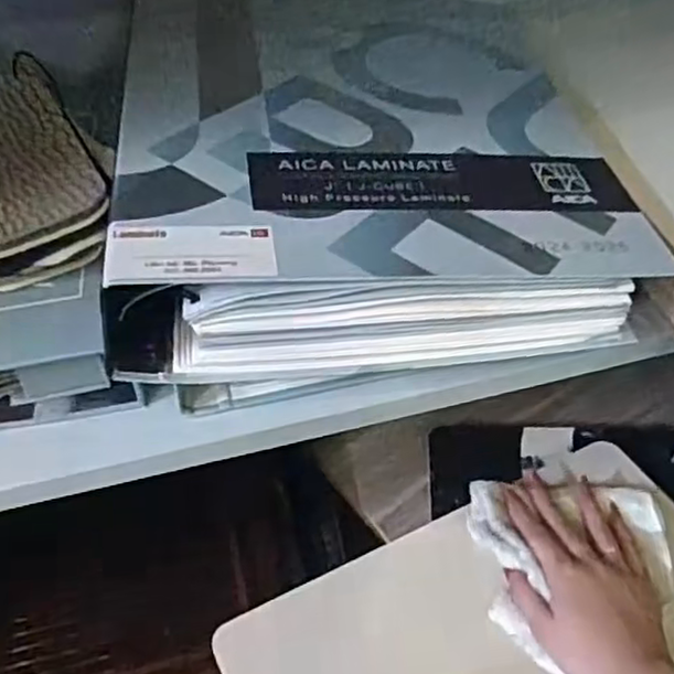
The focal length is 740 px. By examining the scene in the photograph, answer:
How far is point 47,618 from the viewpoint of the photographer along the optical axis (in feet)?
2.048

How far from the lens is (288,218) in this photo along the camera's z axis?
338mm

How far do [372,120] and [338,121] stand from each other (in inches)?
0.76

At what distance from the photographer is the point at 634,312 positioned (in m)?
0.415

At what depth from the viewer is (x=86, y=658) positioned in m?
0.619

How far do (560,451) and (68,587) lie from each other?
17.43 inches

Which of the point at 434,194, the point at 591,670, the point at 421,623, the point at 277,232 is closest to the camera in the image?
the point at 277,232

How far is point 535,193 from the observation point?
1.232 ft

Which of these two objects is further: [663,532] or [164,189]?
[663,532]

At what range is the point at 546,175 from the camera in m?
0.388

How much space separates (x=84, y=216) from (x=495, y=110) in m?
0.236

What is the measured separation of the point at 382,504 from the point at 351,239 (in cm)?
37.4

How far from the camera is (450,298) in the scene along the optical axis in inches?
13.76

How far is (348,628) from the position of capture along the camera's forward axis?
525mm

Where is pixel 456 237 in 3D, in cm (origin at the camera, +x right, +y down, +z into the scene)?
(5.5, -4.6, 34.2)

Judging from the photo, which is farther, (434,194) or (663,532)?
(663,532)

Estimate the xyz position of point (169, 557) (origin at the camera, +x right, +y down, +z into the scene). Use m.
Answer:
(-0.150, 0.198, 0.670)

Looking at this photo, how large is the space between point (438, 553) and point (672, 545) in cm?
17.7

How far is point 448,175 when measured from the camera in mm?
377

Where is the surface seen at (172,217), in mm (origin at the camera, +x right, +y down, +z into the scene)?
(-73, -53, 330)

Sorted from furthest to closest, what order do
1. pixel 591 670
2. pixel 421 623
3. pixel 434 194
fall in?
pixel 421 623 → pixel 591 670 → pixel 434 194

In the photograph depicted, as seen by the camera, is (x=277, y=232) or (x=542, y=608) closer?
(x=277, y=232)

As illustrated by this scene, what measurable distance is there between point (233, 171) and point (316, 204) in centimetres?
4.5
